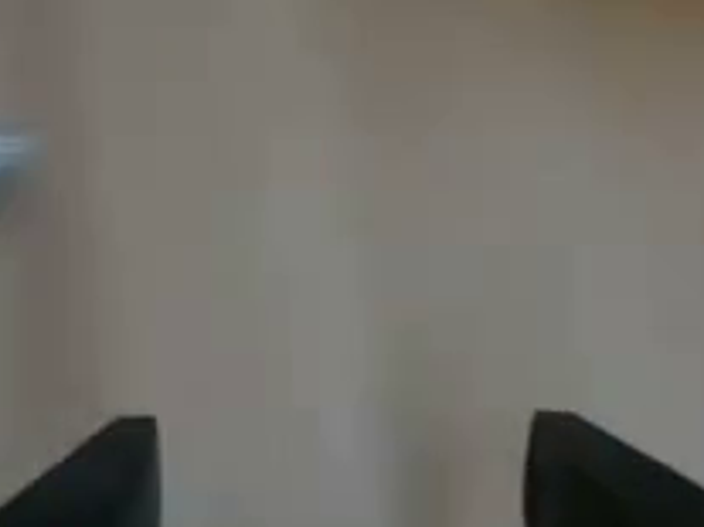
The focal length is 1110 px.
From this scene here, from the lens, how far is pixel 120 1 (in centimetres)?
17.9

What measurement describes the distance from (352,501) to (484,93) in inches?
3.04

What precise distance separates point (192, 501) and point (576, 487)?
7.6 cm

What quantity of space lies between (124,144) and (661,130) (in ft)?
0.322

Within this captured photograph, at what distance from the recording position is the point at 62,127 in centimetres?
16.7

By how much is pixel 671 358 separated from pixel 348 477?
61 mm

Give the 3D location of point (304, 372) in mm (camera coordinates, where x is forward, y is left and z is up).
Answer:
(166, 8, -16)

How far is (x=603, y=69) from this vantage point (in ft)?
0.684

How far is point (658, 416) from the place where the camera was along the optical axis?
18.4 cm

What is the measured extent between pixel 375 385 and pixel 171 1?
0.236ft

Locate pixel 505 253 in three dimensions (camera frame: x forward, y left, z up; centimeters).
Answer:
(18.6, -2.4, 0.2)

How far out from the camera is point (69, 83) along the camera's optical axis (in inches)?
6.71

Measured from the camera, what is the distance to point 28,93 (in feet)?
0.550

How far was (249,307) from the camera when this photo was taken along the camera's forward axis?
16.7 centimetres

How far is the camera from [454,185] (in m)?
0.188

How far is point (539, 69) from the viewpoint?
8.00 inches

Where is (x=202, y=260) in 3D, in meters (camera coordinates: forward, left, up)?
(0.167, 0.023, 0.001)
